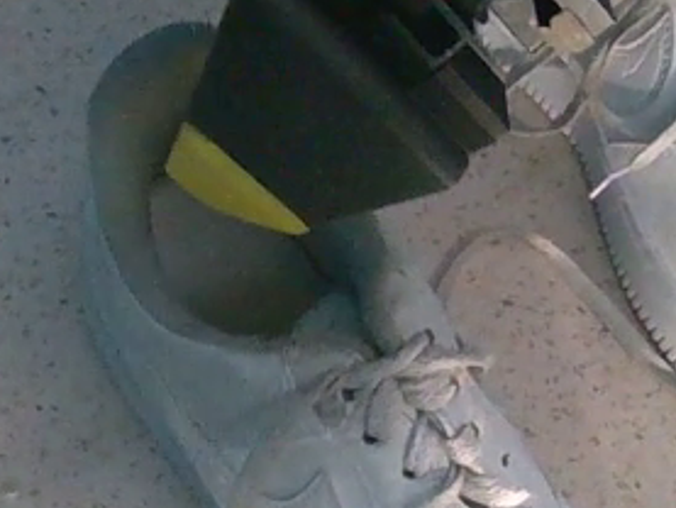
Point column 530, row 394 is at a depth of 349 mm.
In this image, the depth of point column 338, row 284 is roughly 267 mm.
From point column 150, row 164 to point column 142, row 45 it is 31 mm.
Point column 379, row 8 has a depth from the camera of 179 mm.
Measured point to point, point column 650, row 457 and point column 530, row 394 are 49 mm apart.
